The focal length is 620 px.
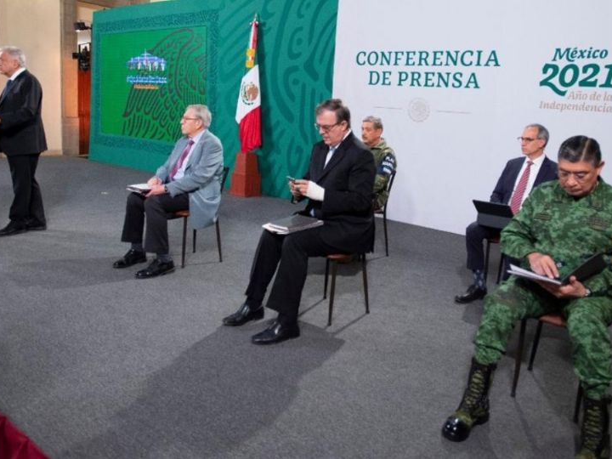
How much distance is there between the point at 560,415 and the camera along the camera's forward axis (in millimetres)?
2511

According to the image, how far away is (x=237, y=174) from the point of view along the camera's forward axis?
25.0ft

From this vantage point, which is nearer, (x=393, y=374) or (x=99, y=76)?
(x=393, y=374)

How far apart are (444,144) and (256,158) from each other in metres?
2.66

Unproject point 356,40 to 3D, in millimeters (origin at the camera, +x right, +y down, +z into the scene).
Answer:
(530, -1990, 6564)

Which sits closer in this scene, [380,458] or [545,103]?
[380,458]

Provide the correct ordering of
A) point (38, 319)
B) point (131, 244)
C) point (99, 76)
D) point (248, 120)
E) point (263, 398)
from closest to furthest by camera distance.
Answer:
point (263, 398) → point (38, 319) → point (131, 244) → point (248, 120) → point (99, 76)

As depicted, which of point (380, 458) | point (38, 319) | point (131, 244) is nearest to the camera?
point (380, 458)

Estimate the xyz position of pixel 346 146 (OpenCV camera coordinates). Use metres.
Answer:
(0.21, -0.43, 3.25)

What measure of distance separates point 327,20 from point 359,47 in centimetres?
67

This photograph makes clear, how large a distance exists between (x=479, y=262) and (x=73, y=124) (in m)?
9.43

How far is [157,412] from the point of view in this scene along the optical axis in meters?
2.35

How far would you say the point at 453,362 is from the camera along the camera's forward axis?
2993 mm

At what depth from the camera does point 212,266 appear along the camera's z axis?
14.5ft

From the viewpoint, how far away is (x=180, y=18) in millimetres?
8883

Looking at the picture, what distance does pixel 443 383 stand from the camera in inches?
108

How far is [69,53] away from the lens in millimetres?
11043

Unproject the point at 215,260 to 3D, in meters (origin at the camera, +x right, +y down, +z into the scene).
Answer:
(-0.67, 0.23, 4.58)

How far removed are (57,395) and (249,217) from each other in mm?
3999

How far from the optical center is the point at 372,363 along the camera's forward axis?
115 inches

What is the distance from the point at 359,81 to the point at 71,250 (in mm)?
3487

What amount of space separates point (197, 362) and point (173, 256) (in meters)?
1.93

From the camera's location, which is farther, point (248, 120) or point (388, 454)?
point (248, 120)
